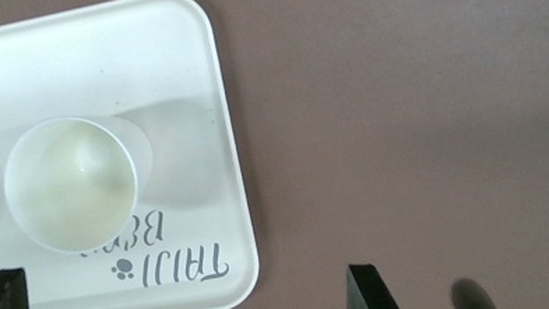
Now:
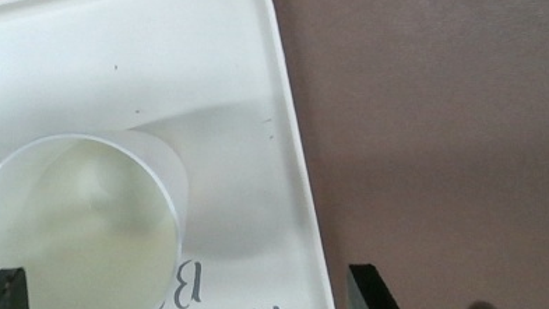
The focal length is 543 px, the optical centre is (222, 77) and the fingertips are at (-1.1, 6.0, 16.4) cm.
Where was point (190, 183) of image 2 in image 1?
[154, 154]
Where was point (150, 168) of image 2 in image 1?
[123, 144]
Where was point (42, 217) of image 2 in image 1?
[49, 177]
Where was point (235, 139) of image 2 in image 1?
[186, 123]
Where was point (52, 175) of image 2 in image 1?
[56, 146]
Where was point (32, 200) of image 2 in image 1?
[42, 165]
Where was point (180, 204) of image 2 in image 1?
[145, 168]
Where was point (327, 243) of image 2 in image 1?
[251, 199]
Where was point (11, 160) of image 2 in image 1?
[27, 137]
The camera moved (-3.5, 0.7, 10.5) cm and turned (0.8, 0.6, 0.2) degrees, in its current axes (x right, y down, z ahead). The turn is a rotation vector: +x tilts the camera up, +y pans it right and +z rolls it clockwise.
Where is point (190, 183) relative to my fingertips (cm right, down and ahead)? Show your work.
Same point in image 1: (154, 154)
Lens distortion: small
Without the rotation = (154, 154) rotated by (-0.8, -0.6, -0.2) degrees = (148, 162)
Disparity in x = 148 − 190 = -42 px
Pixels from centre = 148 − 222 = -74 px
Depth = (focal length × move right − pixels from centre × move ahead) / disparity = (543 × (-3.5) − (-74) × 10.5) / (-42) = (-1900.5 − (-777)) / (-42) = -1123.5 / (-42) = 26.8 cm
Right of the camera = (x − centre x) × depth / focal length = (190 − 222) × 26.8 / 543 = -1.6 cm
Down from the camera = (y − centre y) × depth / focal length = (183 − 77) × 26.8 / 543 = 5.2 cm
Offset = (right, down, depth) − fingertips = (-1.6, 5.2, 26.8) − (-1.1, 6.0, 16.4) = (-0.5, -0.8, 10.4) cm
Between the fingers? no
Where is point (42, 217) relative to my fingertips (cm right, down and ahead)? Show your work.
Same point in image 1: (49, 177)
Lens distortion: small
Without the rotation = (49, 177) rotated by (-0.8, -0.6, -0.2) degrees = (43, 186)
Disparity in y = 186 − 217 = -31 px
Pixels from centre = 186 − 77 = 109 px
Depth = (focal length × move down − pixels from centre × move ahead) / disparity = (543 × 0.7 − 109 × 10.5) / (-31) = (380.1 − 1144.5) / (-31) = -764.4 / (-31) = 24.7 cm
Right of the camera = (x − centre x) × depth / focal length = (42 − 222) × 24.7 / 543 = -8.2 cm
Down from the camera = (y − centre y) × depth / focal length = (217 − 77) × 24.7 / 543 = 6.4 cm
Offset = (right, down, depth) − fingertips = (-8.2, 6.4, 24.7) − (-1.1, 6.0, 16.4) = (-7.1, 0.4, 8.3) cm
Between the fingers? no
